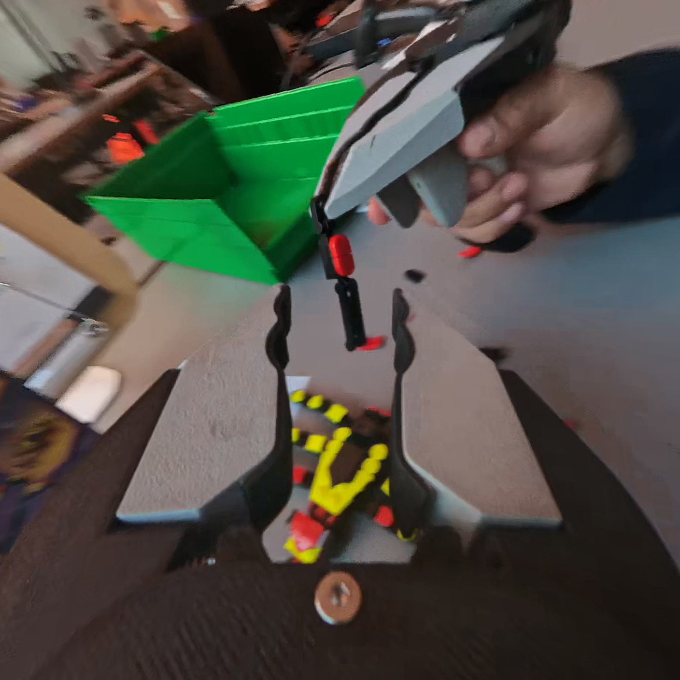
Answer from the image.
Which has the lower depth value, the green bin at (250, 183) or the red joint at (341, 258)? The red joint, it seems.
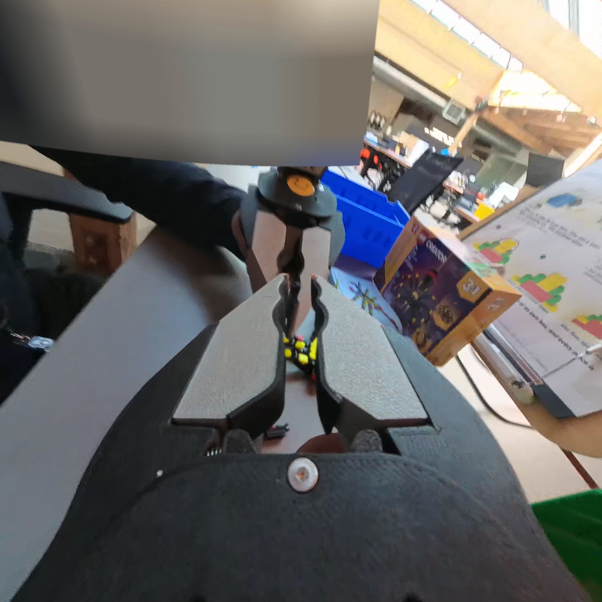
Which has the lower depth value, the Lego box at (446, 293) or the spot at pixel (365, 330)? The spot at pixel (365, 330), it seems.
